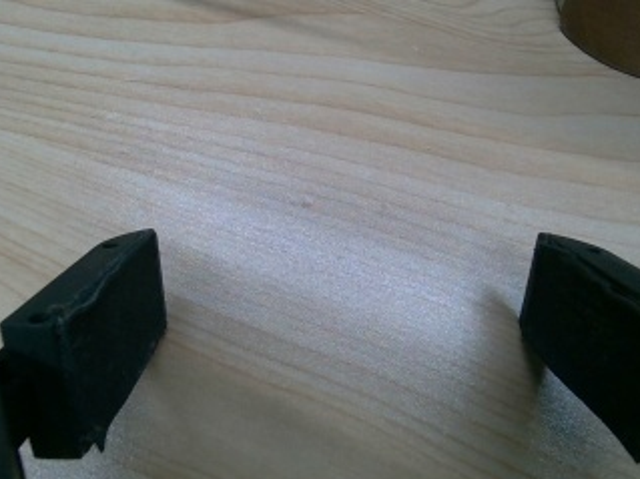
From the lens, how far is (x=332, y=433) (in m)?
0.090

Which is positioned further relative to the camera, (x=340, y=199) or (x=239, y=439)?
(x=340, y=199)

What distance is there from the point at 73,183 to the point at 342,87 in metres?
0.082

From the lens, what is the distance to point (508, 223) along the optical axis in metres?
0.113

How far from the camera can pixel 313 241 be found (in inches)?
4.31

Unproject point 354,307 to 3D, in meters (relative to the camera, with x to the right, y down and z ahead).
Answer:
(0.008, 0.016, 0.102)

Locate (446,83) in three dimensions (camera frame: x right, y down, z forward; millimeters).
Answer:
(39, -48, 135)

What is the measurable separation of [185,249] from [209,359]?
28 mm

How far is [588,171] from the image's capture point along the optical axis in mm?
122

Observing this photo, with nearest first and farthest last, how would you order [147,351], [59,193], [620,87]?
[147,351]
[59,193]
[620,87]

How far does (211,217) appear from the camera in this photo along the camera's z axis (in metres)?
0.112

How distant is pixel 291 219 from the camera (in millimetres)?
112

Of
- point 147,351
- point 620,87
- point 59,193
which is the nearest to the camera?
point 147,351

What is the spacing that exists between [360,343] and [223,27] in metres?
0.113

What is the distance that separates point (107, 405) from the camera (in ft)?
0.220

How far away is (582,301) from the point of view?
7.4cm

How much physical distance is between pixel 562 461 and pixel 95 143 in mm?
138

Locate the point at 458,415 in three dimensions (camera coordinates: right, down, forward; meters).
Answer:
(0.029, 0.037, 0.092)

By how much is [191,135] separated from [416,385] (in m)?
0.089

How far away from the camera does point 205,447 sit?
8.8 centimetres

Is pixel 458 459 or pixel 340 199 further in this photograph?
pixel 340 199

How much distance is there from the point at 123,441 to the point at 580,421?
0.311 feet

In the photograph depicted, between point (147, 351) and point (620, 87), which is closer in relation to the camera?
point (147, 351)
